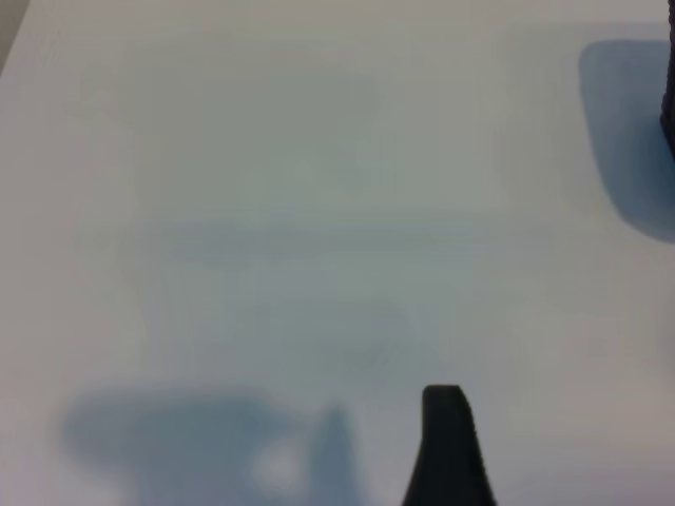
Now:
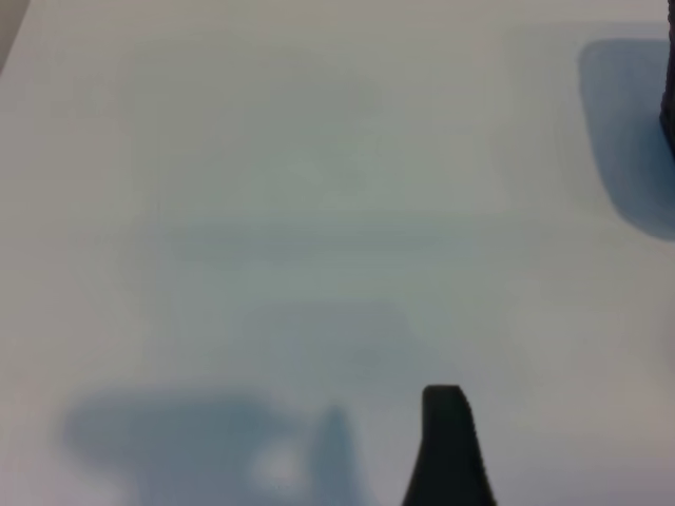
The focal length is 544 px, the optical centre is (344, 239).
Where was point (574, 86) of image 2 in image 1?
[574, 88]
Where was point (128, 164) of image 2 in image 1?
[128, 164]
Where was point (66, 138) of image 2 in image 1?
[66, 138]
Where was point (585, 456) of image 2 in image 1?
[586, 457]
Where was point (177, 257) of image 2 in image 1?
[177, 257]
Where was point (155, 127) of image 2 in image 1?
[155, 126]
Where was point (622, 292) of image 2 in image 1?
[622, 293]
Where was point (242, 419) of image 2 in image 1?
[241, 419]
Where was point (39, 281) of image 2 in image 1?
[38, 281]
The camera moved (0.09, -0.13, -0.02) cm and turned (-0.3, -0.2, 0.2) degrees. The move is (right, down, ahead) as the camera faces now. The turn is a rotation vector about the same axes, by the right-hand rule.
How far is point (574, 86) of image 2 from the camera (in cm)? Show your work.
Match in image 1: (574, 88)
Lens distortion: small
Corrected for the turn = (574, 88) rotated by (0.3, 0.2, -0.2) degrees = (576, 84)
Disparity in x = 576 - 574 = 2 px, too small to triangulate
Depth ≈ 35.1 cm
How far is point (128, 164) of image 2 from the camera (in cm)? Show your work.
Match in image 1: (128, 164)
Lens distortion: small
Corrected for the turn = (128, 164) rotated by (0.3, 0.2, -0.2) degrees = (130, 162)
Disparity in x = 130 - 128 = 2 px, too small to triangulate
Depth ≈ 31.5 cm
